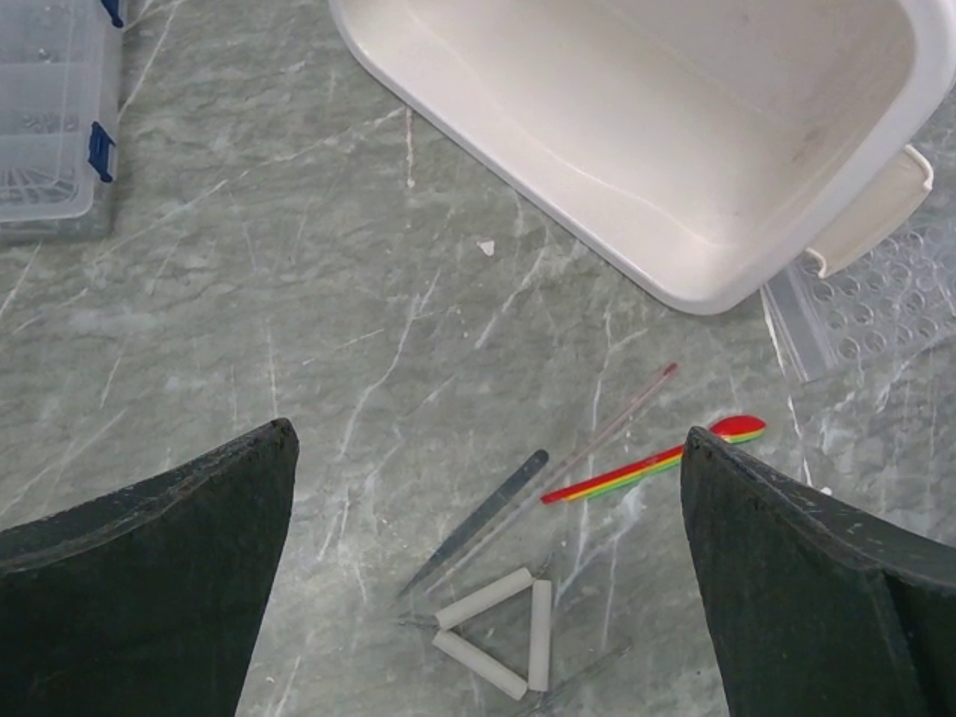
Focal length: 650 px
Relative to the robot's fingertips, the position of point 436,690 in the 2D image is lower.
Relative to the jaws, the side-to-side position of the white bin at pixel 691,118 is 106 mm to the right.
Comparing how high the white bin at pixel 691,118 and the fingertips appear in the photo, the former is higher.
